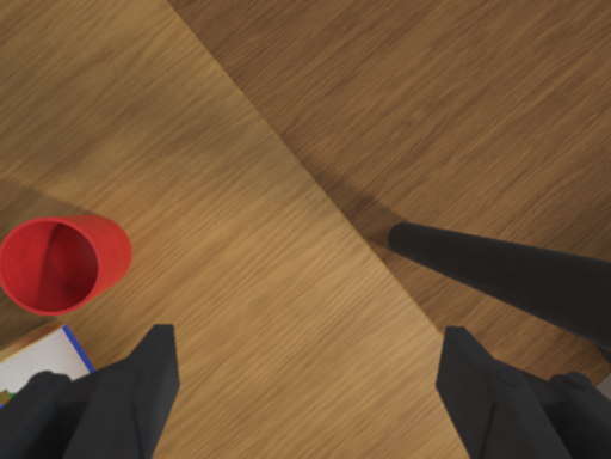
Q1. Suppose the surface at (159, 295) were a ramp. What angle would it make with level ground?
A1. approximately 0°

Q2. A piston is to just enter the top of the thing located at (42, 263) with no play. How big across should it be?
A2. approximately 0.05 metres

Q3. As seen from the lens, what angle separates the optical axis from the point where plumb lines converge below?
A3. approximately 8°

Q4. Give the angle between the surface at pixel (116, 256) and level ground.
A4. approximately 89°

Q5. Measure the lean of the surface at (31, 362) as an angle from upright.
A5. approximately 34°

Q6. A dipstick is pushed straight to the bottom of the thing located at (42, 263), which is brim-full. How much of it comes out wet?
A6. approximately 0.05 metres

